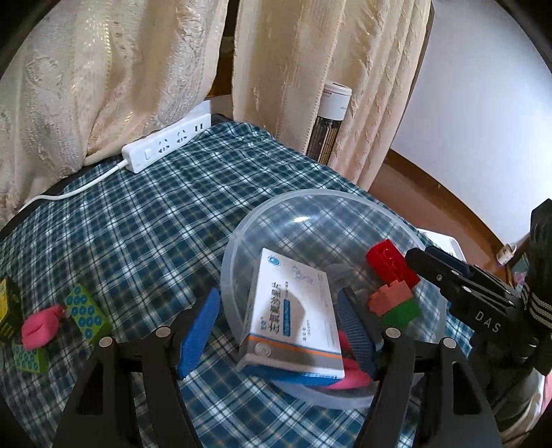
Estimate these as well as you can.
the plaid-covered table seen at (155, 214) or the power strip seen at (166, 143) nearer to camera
the plaid-covered table
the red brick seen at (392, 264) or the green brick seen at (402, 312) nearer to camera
the green brick
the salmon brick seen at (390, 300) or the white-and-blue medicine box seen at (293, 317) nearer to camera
the white-and-blue medicine box
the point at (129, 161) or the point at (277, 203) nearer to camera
the point at (277, 203)
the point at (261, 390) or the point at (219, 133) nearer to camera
the point at (261, 390)
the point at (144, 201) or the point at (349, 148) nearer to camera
the point at (144, 201)
